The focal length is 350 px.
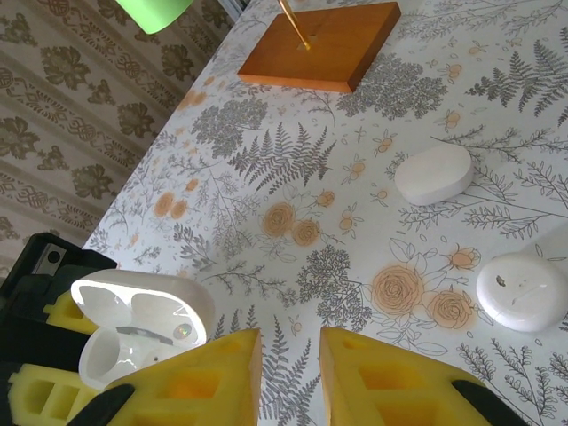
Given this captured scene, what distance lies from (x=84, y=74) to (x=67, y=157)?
14.4 cm

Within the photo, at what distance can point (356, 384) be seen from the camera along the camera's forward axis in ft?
0.20

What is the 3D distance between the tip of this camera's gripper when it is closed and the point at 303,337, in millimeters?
216

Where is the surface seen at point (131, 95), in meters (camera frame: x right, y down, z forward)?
(-0.290, -0.219, 0.644)

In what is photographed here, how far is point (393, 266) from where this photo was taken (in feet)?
0.92

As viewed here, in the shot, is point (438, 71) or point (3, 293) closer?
point (3, 293)

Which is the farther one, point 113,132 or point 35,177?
point 113,132

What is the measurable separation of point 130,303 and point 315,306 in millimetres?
214

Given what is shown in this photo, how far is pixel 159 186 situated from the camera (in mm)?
536

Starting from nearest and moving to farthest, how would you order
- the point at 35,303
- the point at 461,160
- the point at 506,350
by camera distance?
the point at 35,303, the point at 506,350, the point at 461,160

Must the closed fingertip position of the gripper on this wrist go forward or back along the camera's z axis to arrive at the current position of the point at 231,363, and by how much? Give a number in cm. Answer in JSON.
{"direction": "back", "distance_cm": 2.2}

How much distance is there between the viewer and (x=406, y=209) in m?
0.30

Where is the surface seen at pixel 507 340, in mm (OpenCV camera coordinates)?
(142, 82, 220)

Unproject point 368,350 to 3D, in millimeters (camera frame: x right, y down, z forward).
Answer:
(18, 30, 76)

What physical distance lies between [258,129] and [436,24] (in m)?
0.24

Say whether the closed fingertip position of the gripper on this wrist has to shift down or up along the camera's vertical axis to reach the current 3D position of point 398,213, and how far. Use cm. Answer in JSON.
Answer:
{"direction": "up", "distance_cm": 3.5}

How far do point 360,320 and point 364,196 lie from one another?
11.4 cm

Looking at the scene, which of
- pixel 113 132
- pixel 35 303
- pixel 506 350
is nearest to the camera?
pixel 35 303

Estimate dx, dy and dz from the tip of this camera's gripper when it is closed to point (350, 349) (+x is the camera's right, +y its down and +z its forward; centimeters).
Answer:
(1.3, -0.5, -1.7)

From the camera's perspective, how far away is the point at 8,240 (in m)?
0.58

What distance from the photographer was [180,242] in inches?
17.49

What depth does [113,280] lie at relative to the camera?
0.368 feet

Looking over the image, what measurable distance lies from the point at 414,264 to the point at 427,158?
0.281 ft

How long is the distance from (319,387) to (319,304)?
6.5 cm

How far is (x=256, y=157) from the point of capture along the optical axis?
438mm

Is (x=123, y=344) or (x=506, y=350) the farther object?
(x=506, y=350)

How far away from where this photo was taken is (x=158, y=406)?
58mm
